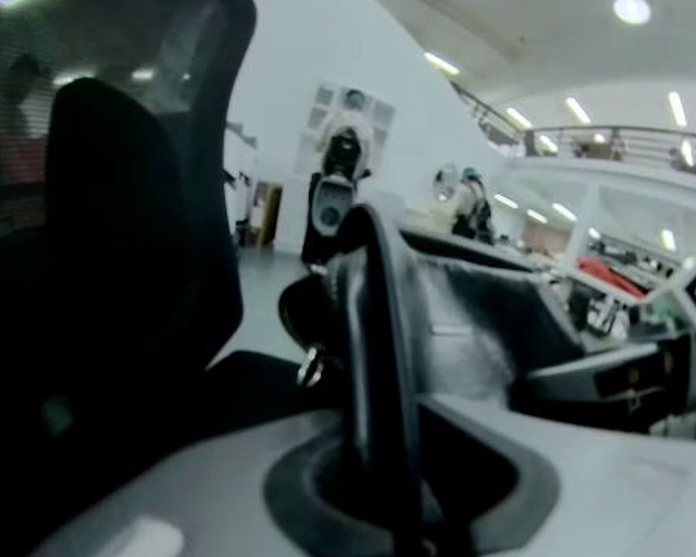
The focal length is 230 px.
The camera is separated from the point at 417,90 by 238.6 centimetres.
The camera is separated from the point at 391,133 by 252.0 centimetres.
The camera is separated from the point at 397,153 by 264.1 centimetres.
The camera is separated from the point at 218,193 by 27.1 centimetres.
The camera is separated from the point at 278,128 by 225.1 centimetres.
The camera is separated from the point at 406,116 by 248.0 centimetres.
